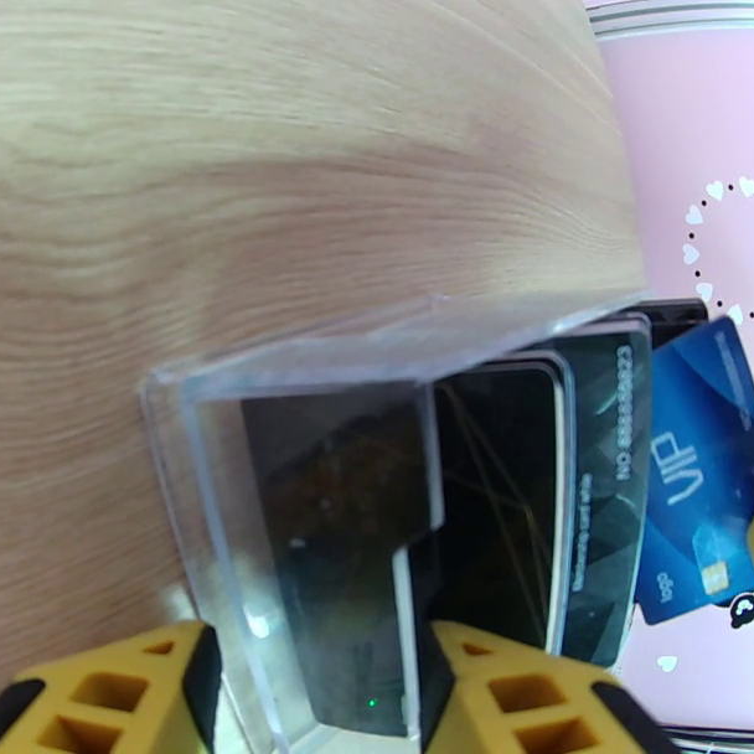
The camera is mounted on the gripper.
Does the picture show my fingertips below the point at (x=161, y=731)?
No.
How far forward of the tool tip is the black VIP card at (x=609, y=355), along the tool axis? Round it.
Around 0.02 metres forward.
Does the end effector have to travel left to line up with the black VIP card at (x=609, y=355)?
No.
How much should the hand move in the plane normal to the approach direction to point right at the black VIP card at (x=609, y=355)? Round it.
Shift 0.05 metres right and 0.05 metres up.
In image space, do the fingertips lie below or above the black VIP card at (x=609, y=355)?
The fingertips appear below the black VIP card at (x=609, y=355) in the 2D image.
